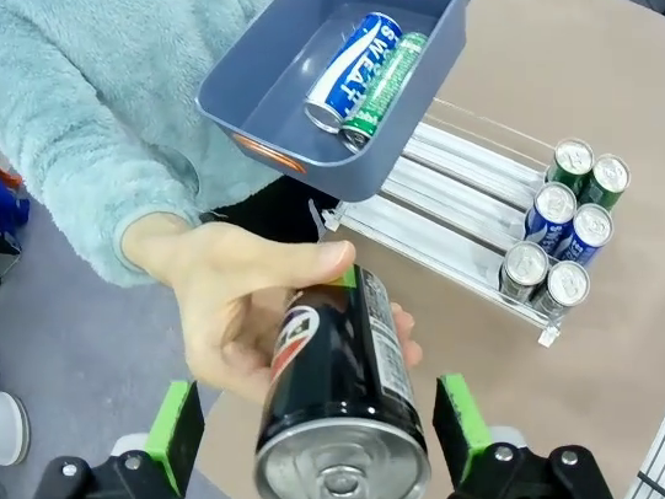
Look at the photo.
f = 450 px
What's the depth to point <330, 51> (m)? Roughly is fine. 0.48 m.
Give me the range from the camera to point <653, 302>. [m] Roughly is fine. 0.53 m.
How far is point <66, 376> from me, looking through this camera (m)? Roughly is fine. 1.73 m.
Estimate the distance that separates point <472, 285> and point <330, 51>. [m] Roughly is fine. 0.37 m.
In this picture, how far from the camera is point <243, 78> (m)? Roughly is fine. 0.44 m.
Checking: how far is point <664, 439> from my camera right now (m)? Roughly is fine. 0.55 m.
